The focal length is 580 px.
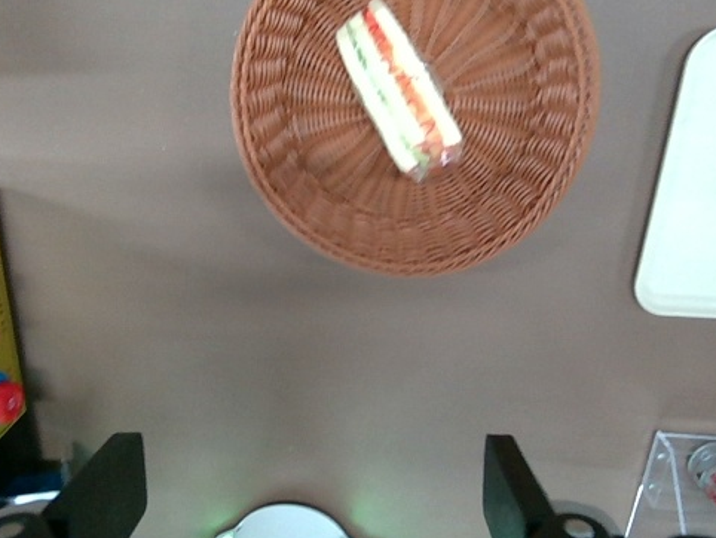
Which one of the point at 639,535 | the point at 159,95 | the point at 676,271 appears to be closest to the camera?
the point at 159,95

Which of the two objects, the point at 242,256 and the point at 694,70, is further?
the point at 242,256

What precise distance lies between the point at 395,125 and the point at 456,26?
0.428ft

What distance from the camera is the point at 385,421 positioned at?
0.642 metres

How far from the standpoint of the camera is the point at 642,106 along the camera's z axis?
19.67 inches

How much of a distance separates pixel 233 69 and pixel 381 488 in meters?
0.488

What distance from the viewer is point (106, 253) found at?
58.3 centimetres

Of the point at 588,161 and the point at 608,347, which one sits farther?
the point at 608,347

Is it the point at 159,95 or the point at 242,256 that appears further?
the point at 242,256

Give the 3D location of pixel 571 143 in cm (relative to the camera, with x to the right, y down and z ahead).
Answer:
(17.3, -10.2, 46.3)

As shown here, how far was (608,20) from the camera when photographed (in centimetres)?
47.5

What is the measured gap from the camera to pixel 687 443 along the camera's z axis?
2.063 ft

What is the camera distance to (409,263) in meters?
0.514

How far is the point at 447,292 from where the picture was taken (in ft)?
1.898

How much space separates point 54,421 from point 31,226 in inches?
9.34

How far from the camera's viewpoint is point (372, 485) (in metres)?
0.677

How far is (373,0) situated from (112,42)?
9.32 inches

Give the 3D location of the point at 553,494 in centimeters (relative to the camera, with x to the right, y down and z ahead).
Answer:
(22.6, 26.1, 66.8)

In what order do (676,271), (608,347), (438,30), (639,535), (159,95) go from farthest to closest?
(639,535)
(608,347)
(676,271)
(159,95)
(438,30)

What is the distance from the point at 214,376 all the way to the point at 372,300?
19.6 cm

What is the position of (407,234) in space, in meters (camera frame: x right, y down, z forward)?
(0.046, -0.032, 0.533)

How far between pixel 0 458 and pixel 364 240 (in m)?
0.452

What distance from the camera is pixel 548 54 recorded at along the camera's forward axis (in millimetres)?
462
